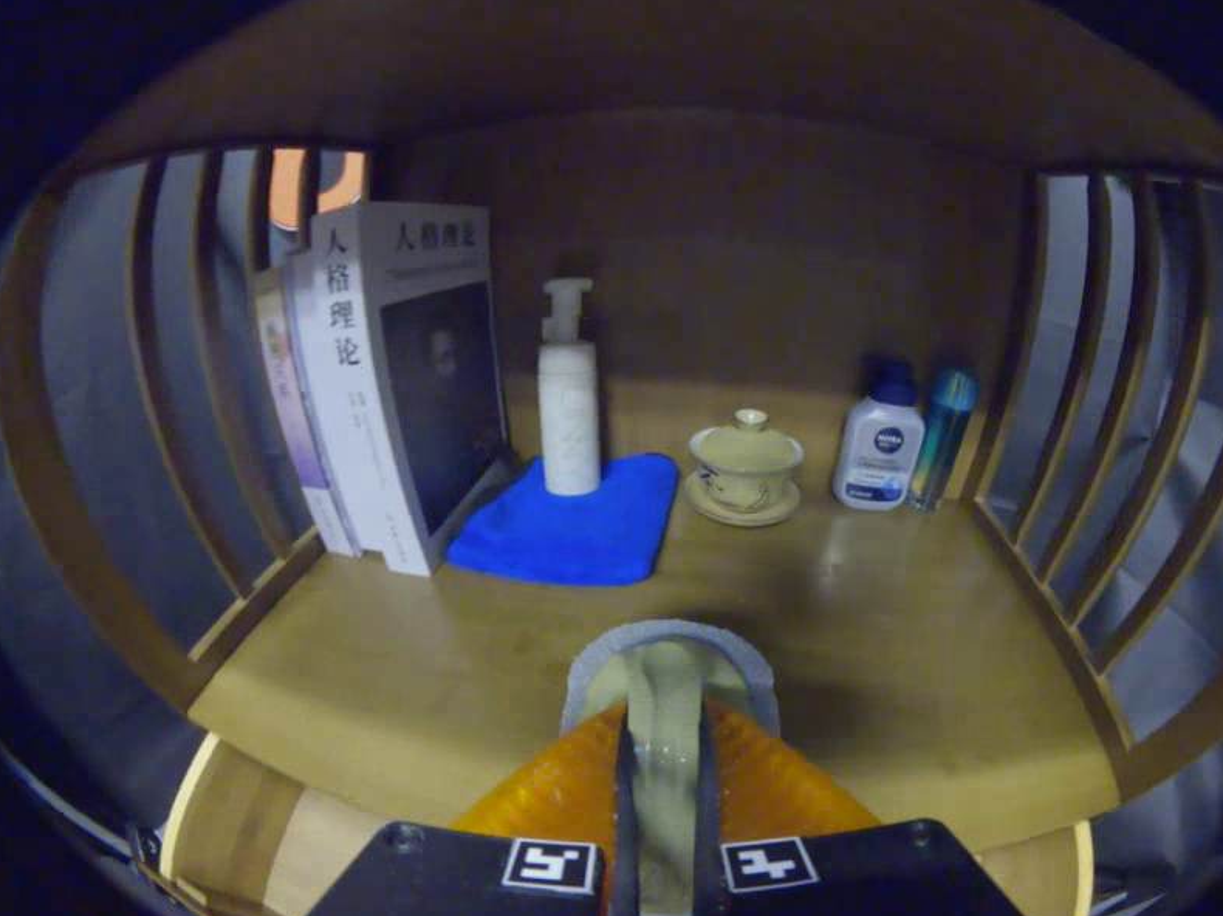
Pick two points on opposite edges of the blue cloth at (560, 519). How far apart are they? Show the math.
Actual span ≈ 13.5 cm
Opposite edges: (469, 519), (666, 519)
Span in pixels = 666 − 469 = 197 px
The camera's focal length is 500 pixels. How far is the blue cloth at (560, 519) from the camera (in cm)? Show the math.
Depth = focal length × actual span / span in pixels = 500 × 13.5 / 197 = 34.3 cm
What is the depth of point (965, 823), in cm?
15.0
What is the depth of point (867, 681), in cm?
23.8
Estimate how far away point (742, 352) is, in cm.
35.9
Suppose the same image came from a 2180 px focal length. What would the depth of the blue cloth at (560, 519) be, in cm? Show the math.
Depth = focal length × actual span / span in pixels = 2180 × 13.5 / 197 = 149.4 cm
